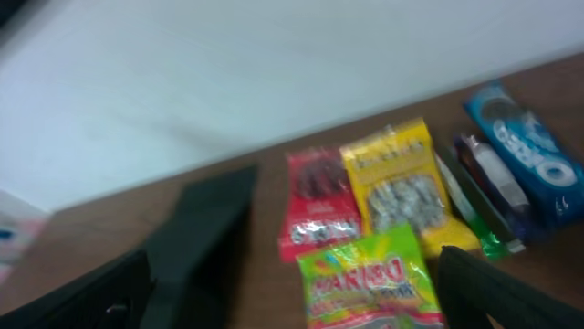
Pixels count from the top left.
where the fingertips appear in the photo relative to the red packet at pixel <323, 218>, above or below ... below
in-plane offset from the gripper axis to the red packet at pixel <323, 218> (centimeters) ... 4.1 right, 14.4 down
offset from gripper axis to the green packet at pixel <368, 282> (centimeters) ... 7.9 right, 16.5 down
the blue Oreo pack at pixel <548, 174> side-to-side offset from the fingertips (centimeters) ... 23.6 right
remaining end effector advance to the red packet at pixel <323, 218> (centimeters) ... 23.4
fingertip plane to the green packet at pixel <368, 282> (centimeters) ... 15.2
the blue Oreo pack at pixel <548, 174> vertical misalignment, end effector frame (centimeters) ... 4.9 down
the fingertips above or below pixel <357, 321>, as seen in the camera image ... above
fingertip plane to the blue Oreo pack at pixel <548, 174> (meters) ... 0.169
